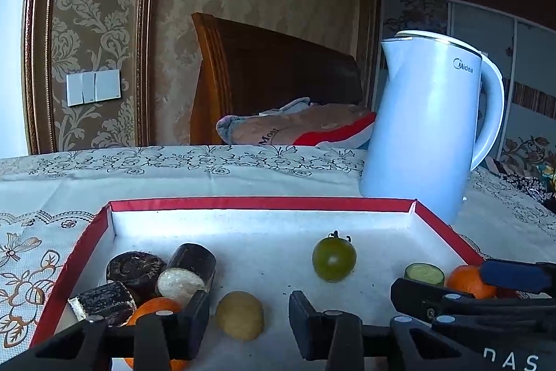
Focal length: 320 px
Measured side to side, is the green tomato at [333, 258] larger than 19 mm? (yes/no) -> Yes.
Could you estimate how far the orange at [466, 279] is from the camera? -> 201 mm.
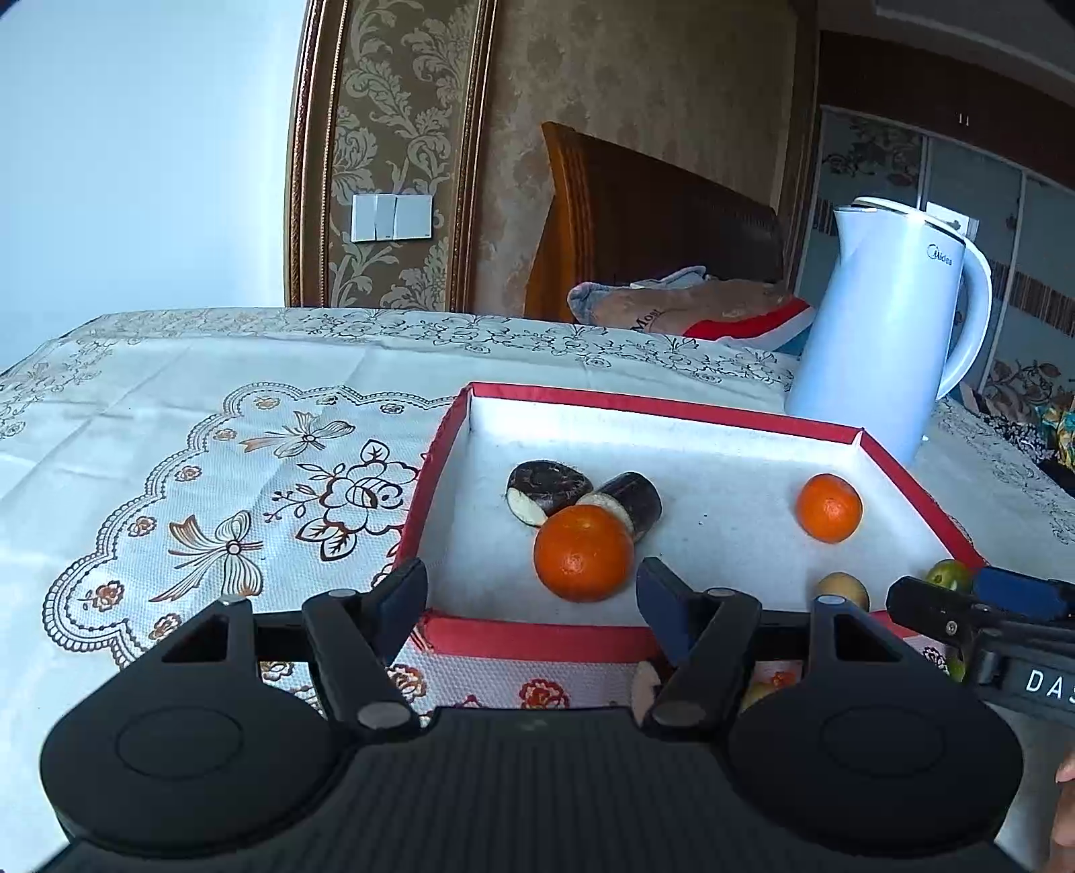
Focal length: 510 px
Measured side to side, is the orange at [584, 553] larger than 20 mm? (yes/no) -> Yes.
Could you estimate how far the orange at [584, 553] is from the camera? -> 203 mm.
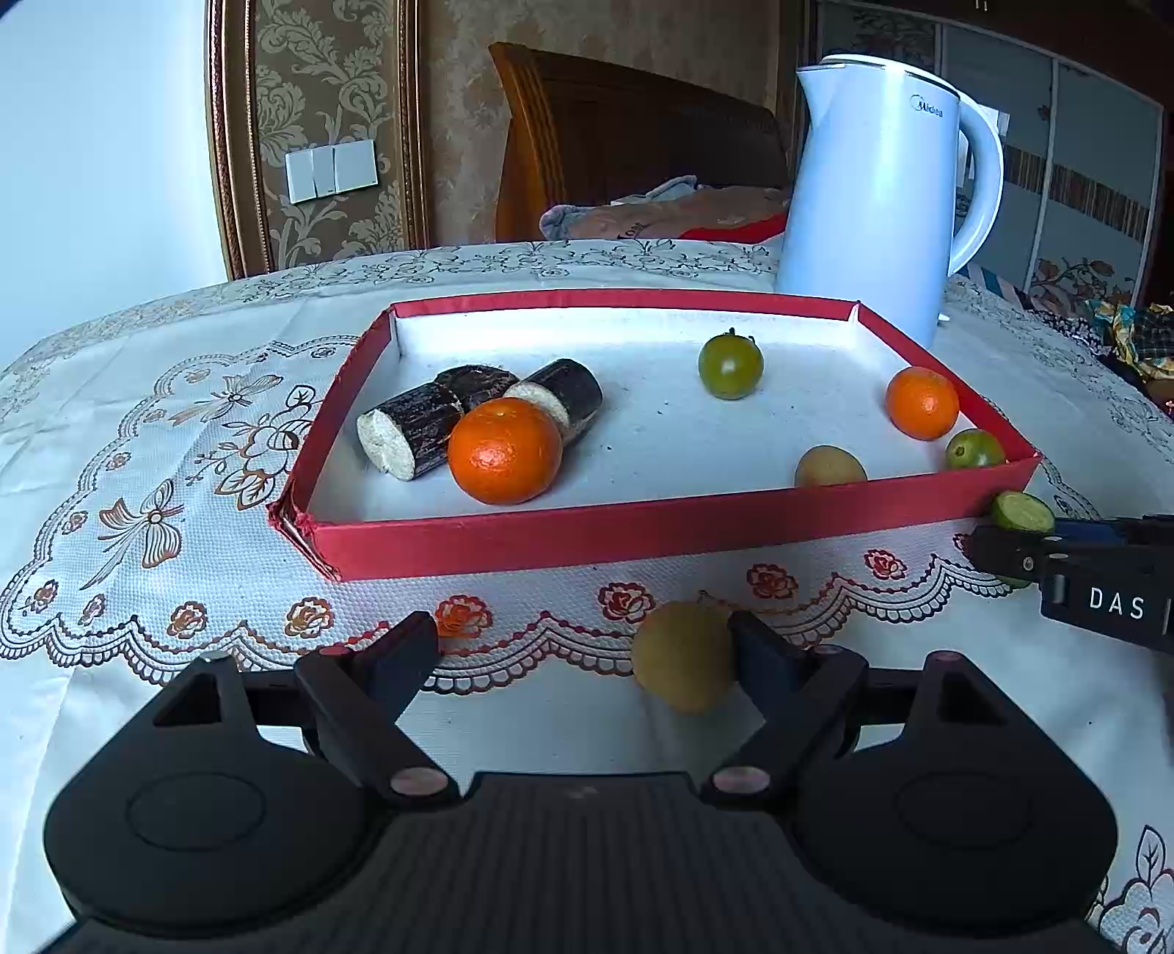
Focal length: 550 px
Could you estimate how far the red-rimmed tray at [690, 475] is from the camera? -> 231 mm.
